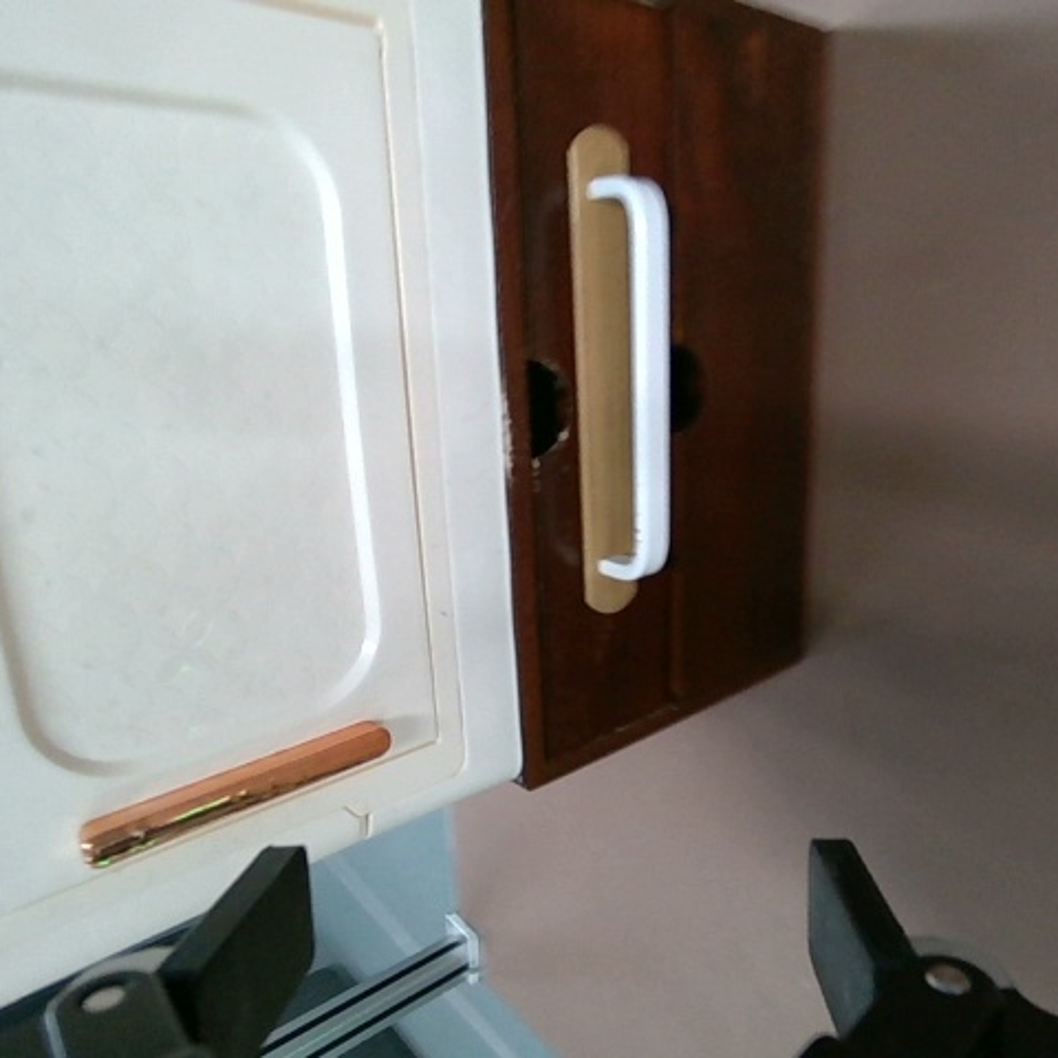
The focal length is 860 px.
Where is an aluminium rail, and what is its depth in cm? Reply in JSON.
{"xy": [380, 979], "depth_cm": 93.6}
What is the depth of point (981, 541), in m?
0.415
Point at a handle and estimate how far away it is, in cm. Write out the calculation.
Pixel: (649, 375)
Edge pixels: (628, 174), (638, 578)
Size in the image = sqrt((638 - 628)**2 + (578 - 174)**2) = 404 px
Actual size ~ 16.6 cm
Distance = focal length * actual size / size in the image = 860 * 16.6 / 404 = 35.3 cm
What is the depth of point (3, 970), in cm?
27.6
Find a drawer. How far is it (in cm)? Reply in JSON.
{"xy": [732, 329], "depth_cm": 41.3}
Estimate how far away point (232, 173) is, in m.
0.262
